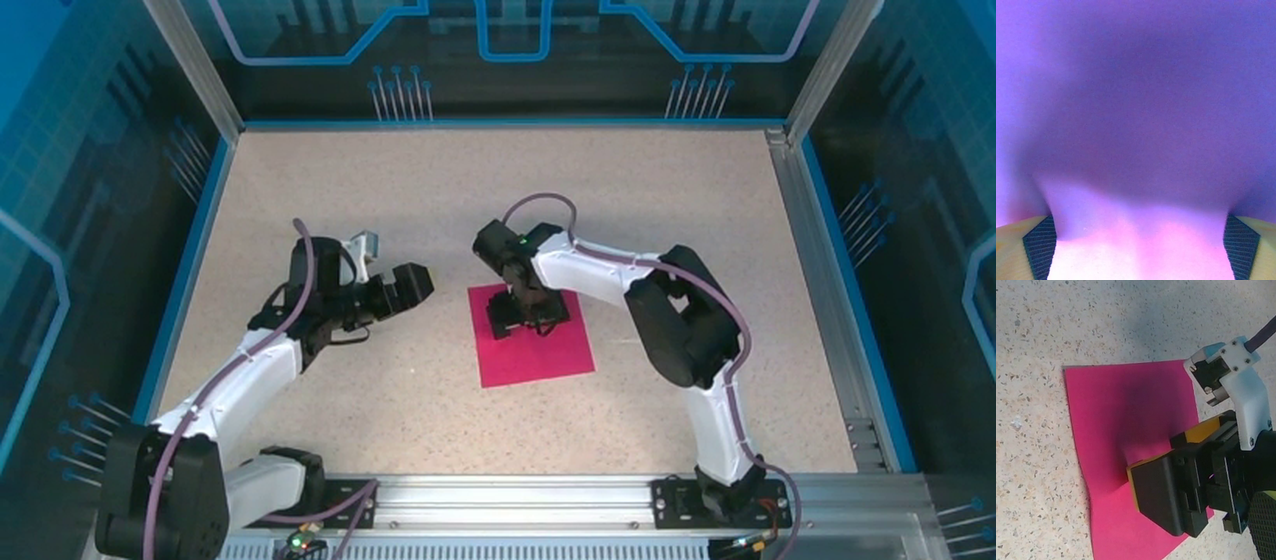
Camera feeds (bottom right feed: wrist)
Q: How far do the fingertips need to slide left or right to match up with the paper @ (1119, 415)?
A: 0.013 metres right, more or less.
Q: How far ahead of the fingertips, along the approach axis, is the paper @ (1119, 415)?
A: Looks like 0.168 metres.
